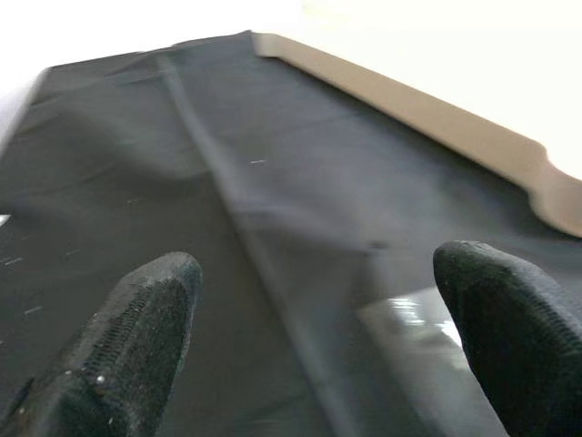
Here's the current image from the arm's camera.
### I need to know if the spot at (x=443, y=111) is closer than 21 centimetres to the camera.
Nope.

